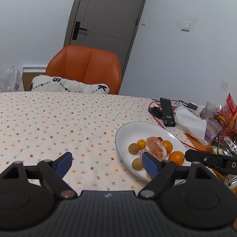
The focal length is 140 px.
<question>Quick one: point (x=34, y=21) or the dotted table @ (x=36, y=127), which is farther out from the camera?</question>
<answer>point (x=34, y=21)</answer>
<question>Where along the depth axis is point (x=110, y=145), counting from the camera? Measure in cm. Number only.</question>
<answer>33.3</answer>
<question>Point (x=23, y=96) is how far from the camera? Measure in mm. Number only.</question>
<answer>397</answer>
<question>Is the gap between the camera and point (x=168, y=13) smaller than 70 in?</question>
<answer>Yes</answer>
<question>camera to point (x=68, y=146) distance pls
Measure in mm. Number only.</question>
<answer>289</answer>
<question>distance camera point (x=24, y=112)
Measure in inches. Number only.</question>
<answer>13.1</answer>
